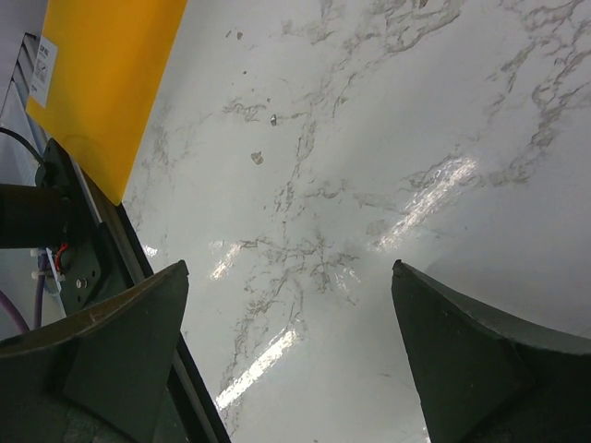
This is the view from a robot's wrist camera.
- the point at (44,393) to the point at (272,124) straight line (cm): 18.1
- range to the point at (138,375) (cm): 10.2
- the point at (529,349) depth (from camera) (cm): 6.4
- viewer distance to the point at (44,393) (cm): 6.4
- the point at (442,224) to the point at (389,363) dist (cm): 6.9
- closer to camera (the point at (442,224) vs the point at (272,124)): point at (442,224)
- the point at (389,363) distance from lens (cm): 16.9
